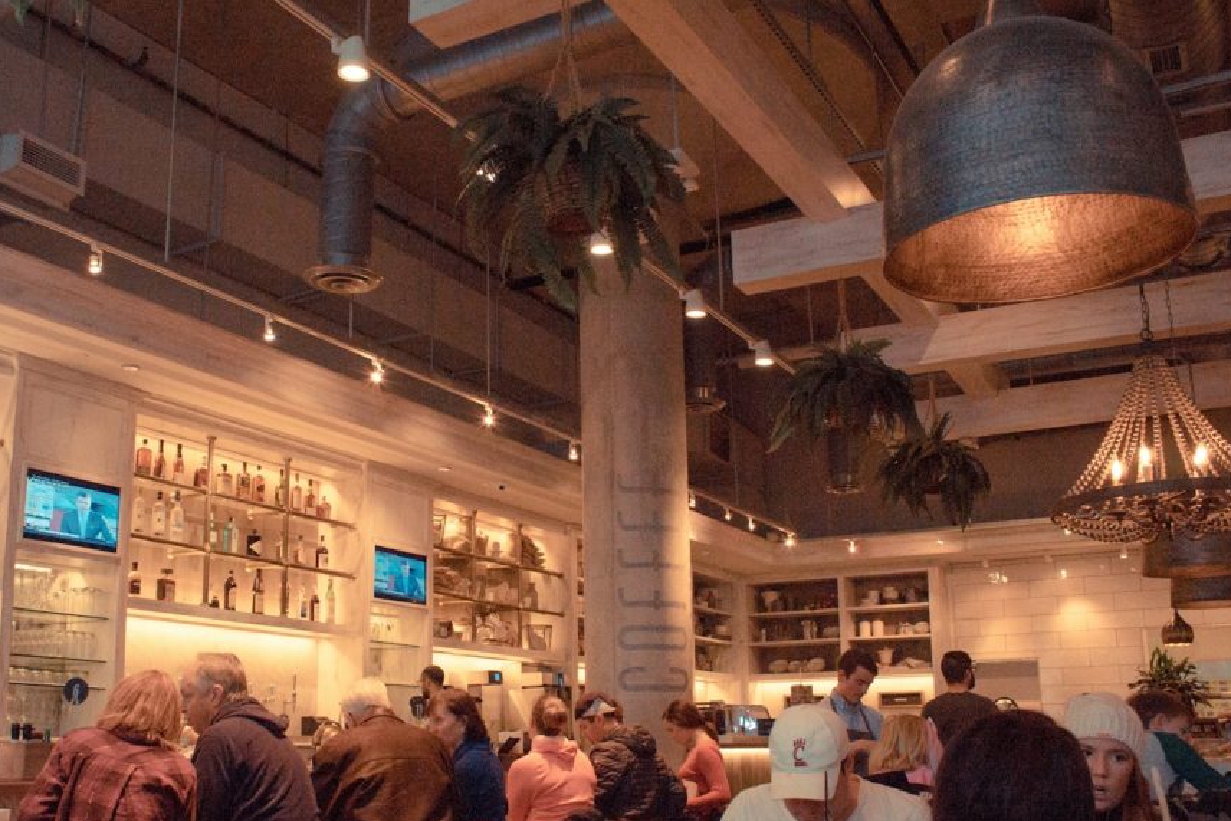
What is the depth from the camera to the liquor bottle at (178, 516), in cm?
828.1
